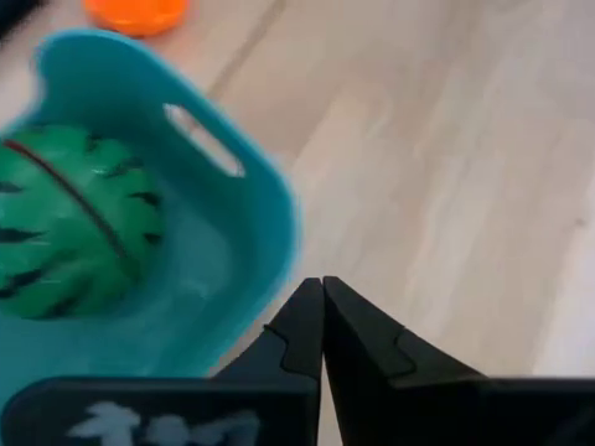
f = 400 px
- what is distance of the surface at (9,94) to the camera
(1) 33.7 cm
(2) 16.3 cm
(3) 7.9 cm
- 2
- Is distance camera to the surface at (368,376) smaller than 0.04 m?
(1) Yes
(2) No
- 2
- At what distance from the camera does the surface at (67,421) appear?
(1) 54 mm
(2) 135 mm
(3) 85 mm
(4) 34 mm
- 4
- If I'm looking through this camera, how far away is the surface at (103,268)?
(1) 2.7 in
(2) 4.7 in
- 2
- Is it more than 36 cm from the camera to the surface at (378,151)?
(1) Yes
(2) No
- 2
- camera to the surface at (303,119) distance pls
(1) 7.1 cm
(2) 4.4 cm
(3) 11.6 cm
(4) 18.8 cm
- 4
